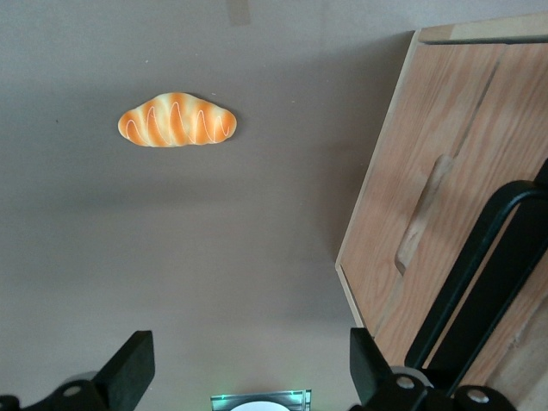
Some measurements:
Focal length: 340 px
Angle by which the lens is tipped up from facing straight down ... 25 degrees
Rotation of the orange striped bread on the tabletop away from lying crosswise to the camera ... 4 degrees
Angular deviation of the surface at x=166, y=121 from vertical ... 84 degrees
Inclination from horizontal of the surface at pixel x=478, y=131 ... 89 degrees
